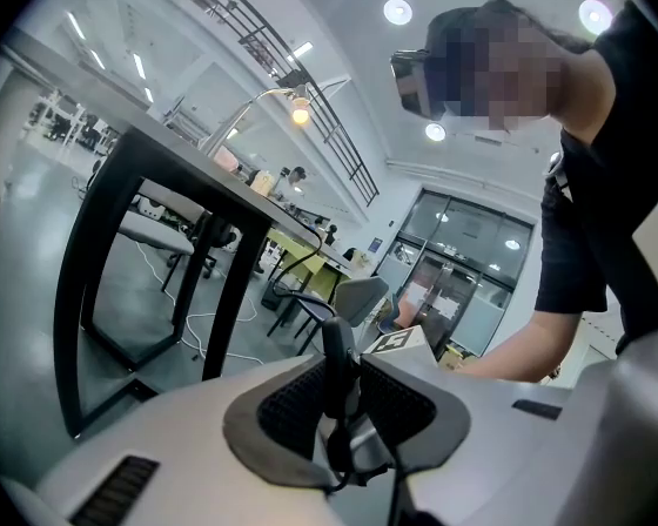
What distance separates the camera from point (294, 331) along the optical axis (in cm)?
164.2

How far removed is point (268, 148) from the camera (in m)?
3.744

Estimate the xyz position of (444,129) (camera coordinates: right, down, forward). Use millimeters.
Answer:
(2668, -3198, 3107)

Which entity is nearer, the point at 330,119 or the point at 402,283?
the point at 330,119

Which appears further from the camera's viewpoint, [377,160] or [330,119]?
[377,160]

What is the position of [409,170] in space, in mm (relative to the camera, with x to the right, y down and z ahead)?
(2473, -2914, 4854)

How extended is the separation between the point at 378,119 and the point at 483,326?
6.059 m

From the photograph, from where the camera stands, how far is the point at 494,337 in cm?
283.1

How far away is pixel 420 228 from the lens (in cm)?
459.2

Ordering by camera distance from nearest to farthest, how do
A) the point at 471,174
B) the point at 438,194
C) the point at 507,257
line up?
the point at 507,257 < the point at 471,174 < the point at 438,194

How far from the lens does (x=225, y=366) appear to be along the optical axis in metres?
0.771

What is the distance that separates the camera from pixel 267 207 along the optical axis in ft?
0.702

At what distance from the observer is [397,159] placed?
16.619 ft

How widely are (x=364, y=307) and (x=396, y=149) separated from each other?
570.0 cm

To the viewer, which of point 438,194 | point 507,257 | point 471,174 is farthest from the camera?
point 438,194

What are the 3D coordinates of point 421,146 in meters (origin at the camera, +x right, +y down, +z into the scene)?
(2.598, -3.408, 4.182)

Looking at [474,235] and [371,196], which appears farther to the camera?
[371,196]

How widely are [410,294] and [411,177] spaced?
3.628 m

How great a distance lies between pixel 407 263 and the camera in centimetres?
447.0

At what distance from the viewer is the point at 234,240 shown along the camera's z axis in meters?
2.811

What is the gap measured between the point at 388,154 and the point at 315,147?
10.135ft

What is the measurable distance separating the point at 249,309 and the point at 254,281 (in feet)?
2.957

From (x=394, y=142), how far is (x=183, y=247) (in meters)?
5.973
